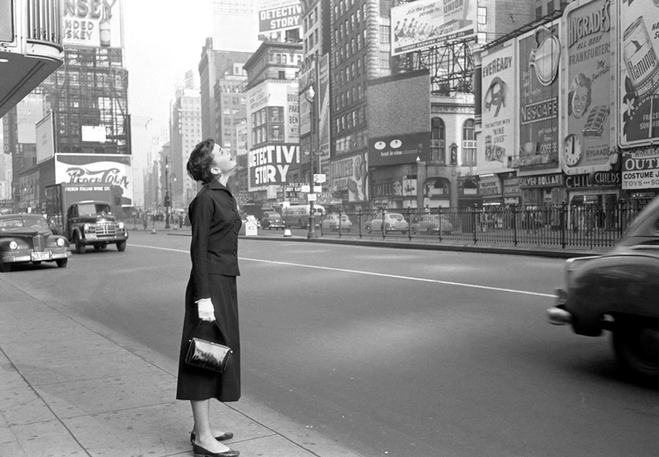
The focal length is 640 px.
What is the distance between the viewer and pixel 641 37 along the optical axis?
102 ft

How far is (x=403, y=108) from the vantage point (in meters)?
71.3

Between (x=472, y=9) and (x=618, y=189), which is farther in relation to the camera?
(x=472, y=9)

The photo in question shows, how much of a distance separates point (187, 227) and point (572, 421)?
66.3 meters

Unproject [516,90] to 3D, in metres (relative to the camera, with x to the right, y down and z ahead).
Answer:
(13.26, -9.74, 45.59)

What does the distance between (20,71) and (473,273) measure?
10.3 m

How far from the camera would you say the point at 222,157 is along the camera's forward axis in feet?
13.4

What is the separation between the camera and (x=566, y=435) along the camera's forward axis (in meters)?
4.44

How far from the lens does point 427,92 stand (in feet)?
225

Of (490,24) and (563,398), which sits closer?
(563,398)

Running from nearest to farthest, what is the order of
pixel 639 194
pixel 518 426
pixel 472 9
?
pixel 518 426
pixel 639 194
pixel 472 9

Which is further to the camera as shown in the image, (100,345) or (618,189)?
(618,189)

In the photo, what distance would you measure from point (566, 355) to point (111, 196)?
36.0 meters

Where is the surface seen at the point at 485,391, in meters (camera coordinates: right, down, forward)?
(1.34, 1.40, 5.54)

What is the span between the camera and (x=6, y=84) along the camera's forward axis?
29.4 feet

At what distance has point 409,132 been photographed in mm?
71000

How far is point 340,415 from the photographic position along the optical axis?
5020mm

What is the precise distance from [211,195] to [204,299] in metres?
0.64

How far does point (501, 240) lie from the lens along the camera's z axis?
78.1 ft

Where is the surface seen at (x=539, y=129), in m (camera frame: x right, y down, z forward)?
(13.92, -6.54, 42.78)

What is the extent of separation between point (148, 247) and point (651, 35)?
25.6 m

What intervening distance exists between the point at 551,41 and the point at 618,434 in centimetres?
4099

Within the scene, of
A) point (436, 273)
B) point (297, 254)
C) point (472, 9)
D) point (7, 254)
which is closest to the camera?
point (436, 273)
